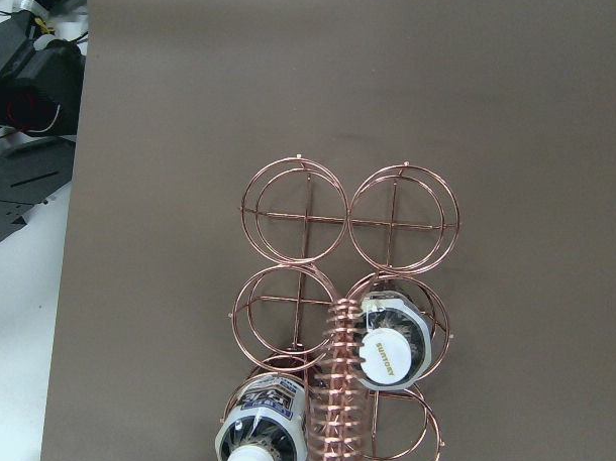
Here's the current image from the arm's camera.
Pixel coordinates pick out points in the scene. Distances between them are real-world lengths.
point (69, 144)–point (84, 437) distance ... 31.9 cm.
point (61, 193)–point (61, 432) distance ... 29.1 cm.
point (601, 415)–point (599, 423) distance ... 0.8 cm.
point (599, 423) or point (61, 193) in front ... Point (599, 423).
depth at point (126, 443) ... 50.0 cm.
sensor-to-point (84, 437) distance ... 50.5 cm.
